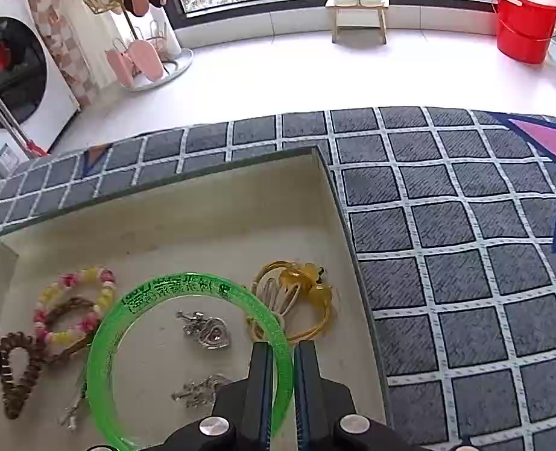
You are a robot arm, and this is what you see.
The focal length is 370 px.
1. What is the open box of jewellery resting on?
The box is resting on a checked cloth.
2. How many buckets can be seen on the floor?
One bucket.
3. What distance separates the spot at (135, 221) from the camera?
The spot at (135, 221) sits 261 millimeters from the camera.
4. What is the distance between the camera and the spot at (157, 90)?
The spot at (157, 90) has a depth from the camera of 1585 millimeters.
5. Need depth of the spot at (190, 258) from the camera.
The spot at (190, 258) sits 245 millimeters from the camera.
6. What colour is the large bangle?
The large bangle is green.
